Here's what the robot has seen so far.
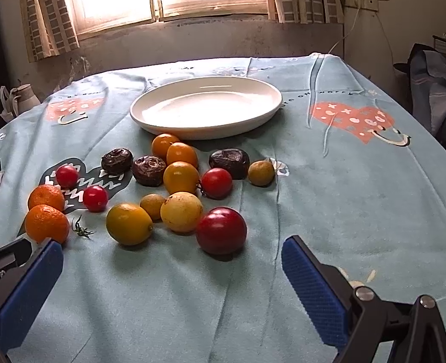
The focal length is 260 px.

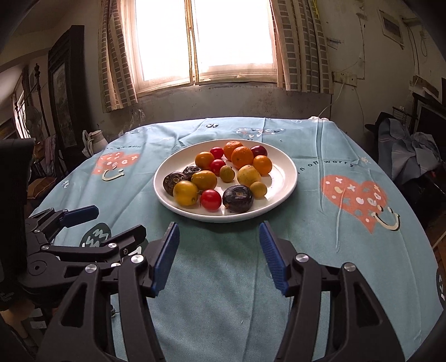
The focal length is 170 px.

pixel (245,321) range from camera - 123mm
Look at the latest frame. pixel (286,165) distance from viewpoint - 307mm
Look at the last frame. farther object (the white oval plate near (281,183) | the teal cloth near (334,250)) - the white oval plate
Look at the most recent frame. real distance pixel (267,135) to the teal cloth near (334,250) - 348mm
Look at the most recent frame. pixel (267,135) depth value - 440mm
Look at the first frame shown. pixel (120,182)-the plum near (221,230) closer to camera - the plum near (221,230)
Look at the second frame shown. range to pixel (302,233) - 198mm
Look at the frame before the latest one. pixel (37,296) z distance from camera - 72mm
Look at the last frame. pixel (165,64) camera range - 986mm
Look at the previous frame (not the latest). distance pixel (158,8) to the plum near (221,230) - 1219mm
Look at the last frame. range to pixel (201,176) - 273mm
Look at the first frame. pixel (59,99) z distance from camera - 577mm
